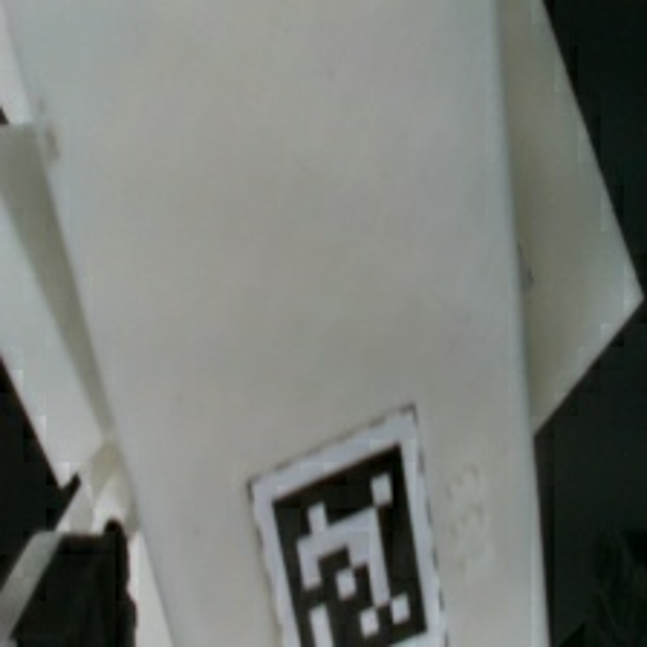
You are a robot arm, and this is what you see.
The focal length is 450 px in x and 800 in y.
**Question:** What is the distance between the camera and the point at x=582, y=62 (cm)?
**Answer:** about 22.0cm

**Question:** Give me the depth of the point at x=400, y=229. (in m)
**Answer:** about 0.061m

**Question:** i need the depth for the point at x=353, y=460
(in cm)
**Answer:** about 6.7cm

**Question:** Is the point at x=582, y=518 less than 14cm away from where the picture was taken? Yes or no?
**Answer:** no

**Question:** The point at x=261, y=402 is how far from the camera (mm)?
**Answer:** about 65mm

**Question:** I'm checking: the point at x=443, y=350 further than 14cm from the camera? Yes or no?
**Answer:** no

